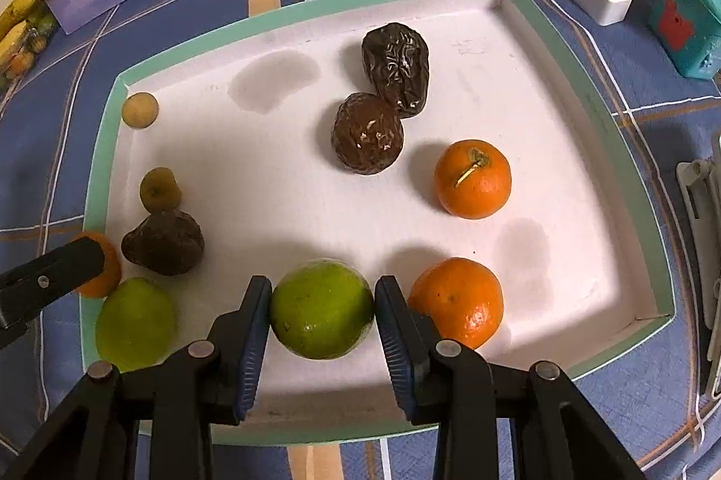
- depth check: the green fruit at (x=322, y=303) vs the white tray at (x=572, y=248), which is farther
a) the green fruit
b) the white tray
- b) the white tray
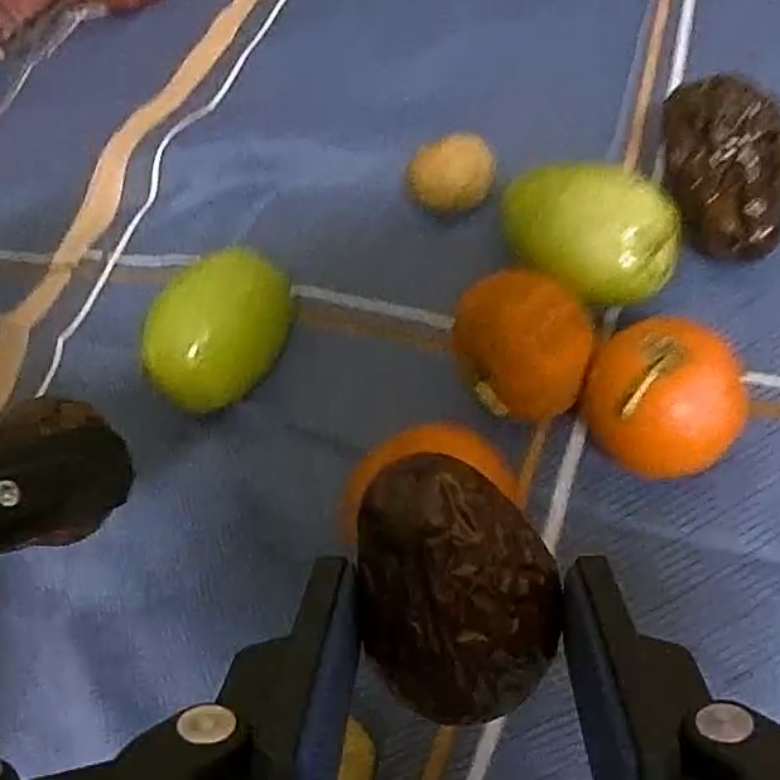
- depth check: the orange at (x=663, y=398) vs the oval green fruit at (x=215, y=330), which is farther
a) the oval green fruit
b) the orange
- a) the oval green fruit
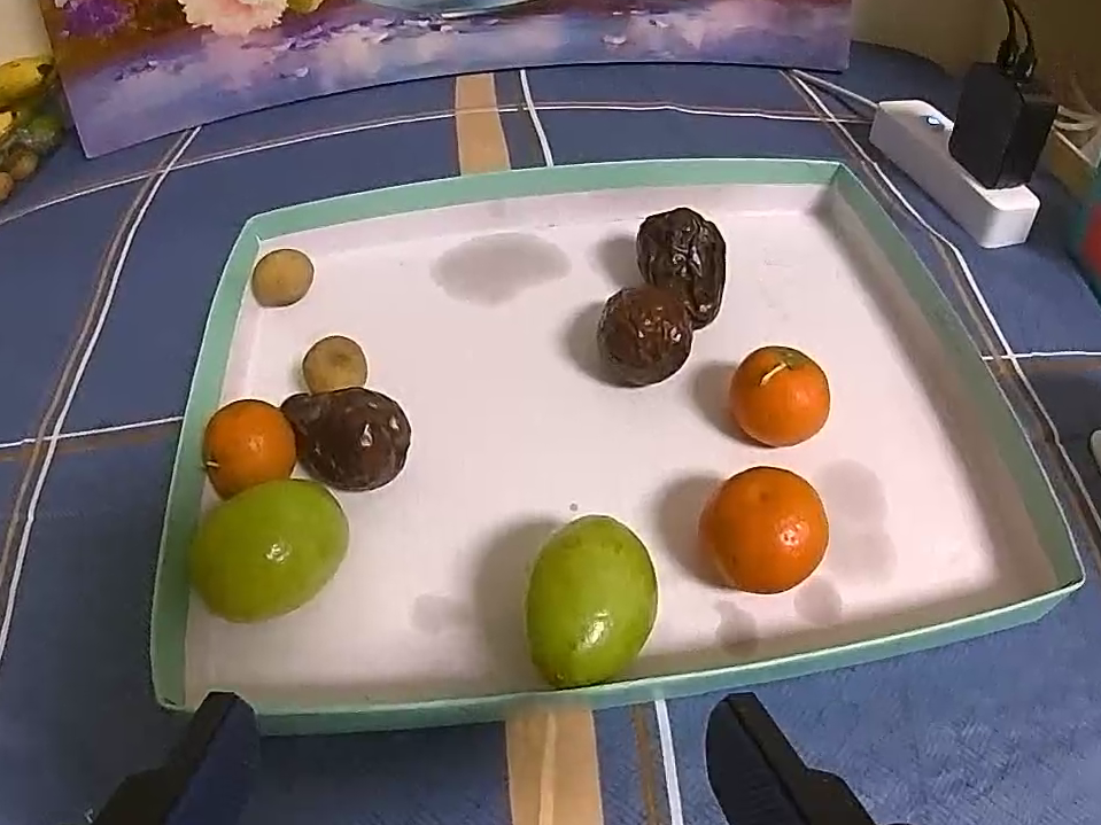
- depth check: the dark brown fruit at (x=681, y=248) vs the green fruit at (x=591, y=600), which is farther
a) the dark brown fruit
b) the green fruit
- a) the dark brown fruit
